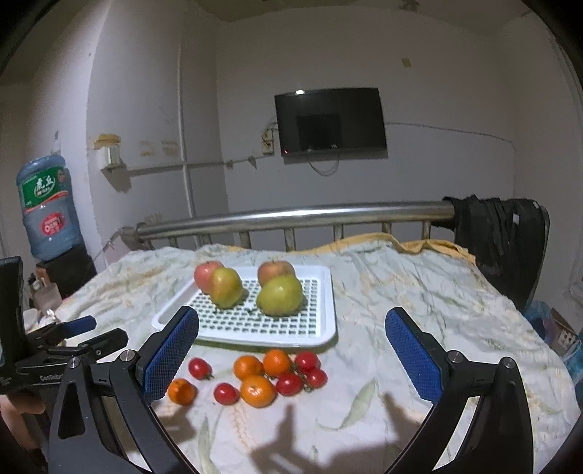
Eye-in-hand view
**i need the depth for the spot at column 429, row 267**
Approximately 18.0 inches.

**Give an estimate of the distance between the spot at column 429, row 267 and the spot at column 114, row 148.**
Approximately 43.8 inches.

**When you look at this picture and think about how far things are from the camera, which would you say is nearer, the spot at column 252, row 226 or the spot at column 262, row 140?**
The spot at column 252, row 226.

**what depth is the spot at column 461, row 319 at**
Approximately 11.4 inches.

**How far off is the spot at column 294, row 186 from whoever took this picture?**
Approximately 65.2 inches.

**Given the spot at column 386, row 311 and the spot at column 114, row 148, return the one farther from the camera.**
The spot at column 114, row 148.

